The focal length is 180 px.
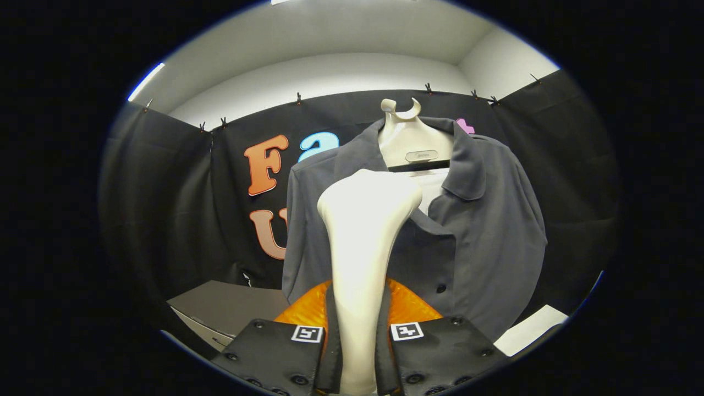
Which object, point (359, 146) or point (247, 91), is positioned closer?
point (359, 146)

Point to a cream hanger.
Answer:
(404, 137)

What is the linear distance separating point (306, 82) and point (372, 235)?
4.336 feet

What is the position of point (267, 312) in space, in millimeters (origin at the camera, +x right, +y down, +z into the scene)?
(-247, 342, 370)

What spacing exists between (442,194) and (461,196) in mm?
30

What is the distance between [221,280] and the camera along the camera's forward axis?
81.2 cm

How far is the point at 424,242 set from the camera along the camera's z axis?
219 millimetres

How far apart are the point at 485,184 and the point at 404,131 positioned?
0.528ft

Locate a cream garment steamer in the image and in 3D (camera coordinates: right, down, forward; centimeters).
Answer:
(362, 231), at (0.4, 1.9, 11.4)

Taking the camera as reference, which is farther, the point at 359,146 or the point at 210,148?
the point at 210,148

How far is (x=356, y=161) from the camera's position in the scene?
0.797ft

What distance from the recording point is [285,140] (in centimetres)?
91.5

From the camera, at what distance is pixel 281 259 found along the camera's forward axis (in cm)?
96.5

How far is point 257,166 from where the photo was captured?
92.7 cm

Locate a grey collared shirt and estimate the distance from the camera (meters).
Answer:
[483, 231], 0.214 meters

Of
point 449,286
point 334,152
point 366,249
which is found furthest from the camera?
point 334,152

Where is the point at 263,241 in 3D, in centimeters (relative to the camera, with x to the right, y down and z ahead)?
(-54.4, 24.6, 94.1)

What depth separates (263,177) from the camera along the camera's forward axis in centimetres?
92.5

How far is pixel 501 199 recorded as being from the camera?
0.213 m

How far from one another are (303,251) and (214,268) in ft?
3.510
